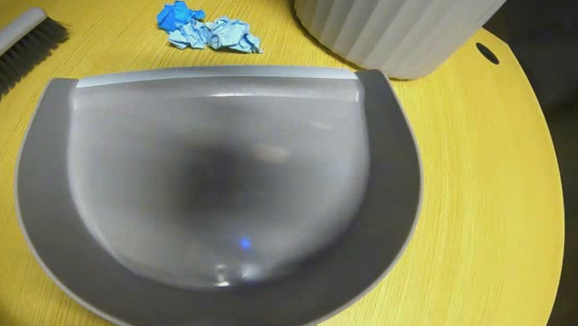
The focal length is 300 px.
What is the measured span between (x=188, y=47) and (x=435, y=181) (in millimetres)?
271

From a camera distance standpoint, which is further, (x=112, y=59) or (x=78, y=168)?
(x=112, y=59)

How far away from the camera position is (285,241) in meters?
0.151

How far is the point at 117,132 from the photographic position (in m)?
0.151

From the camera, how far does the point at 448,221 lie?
0.237 metres

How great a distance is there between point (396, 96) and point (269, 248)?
0.124 m

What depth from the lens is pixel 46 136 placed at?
121 millimetres

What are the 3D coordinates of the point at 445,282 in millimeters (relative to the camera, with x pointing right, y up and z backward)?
(147, -112, -212)

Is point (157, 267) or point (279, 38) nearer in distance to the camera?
point (157, 267)

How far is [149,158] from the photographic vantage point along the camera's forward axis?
0.496 ft

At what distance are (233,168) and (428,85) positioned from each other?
27.0 cm

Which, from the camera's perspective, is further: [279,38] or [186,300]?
[279,38]

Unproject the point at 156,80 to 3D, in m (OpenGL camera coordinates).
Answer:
(-0.076, 0.058, -0.156)

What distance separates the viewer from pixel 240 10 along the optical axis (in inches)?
11.39

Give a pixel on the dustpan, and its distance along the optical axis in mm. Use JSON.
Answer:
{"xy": [214, 177], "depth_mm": 155}

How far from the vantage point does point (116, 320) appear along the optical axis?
82 mm

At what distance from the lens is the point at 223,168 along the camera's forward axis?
0.158 m
